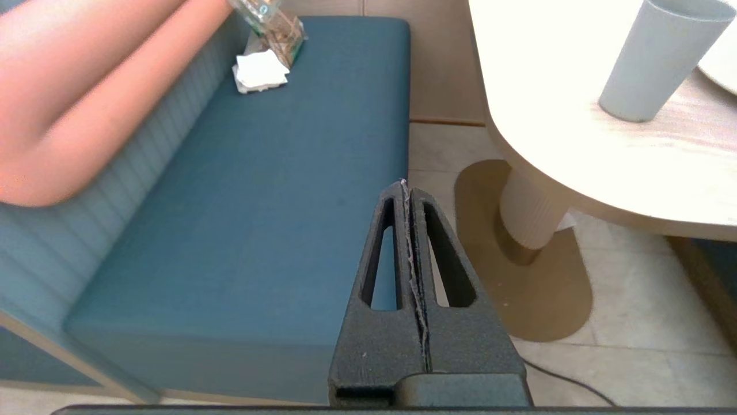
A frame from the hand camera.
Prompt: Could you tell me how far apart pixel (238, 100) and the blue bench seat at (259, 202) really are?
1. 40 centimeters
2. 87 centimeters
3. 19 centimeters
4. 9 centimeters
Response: 1

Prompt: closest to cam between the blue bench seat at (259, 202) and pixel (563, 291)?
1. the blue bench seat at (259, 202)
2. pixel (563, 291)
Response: 1

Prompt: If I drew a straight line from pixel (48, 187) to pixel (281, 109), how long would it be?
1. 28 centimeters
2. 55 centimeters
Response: 2

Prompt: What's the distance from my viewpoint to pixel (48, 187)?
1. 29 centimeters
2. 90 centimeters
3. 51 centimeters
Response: 3

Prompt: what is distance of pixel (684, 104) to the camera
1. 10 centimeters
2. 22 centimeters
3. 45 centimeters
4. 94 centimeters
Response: 3

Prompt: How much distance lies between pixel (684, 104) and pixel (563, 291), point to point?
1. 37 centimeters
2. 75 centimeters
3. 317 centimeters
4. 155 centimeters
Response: 2

